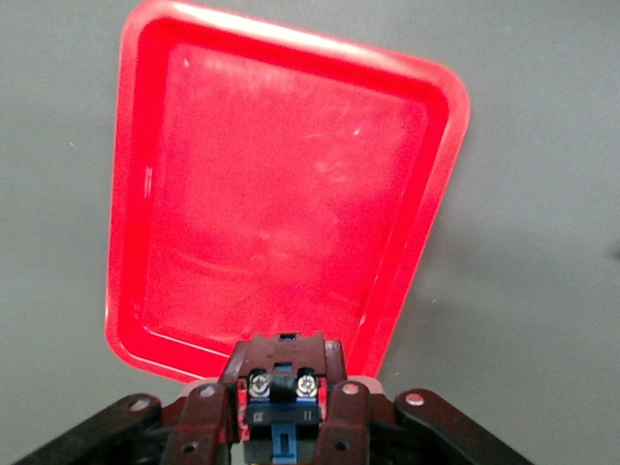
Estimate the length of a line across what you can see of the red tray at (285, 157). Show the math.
Real span ≈ 30.4 cm
Opposite edges: (228, 353), (305, 32)
Span in pixels = √((305 − 228)² + (353 − 32)²) = 330 px
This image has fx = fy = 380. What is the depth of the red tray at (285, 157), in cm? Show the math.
Distance = focal length × real span / span in pixels = 380 × 30.4 / 330 = 35.0 cm
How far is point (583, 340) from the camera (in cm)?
33.5
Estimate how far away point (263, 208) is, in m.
0.336
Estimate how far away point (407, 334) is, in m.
0.356
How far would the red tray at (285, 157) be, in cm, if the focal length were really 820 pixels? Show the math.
Distance = focal length × real span / span in pixels = 820 × 30.4 / 330 = 75.5 cm
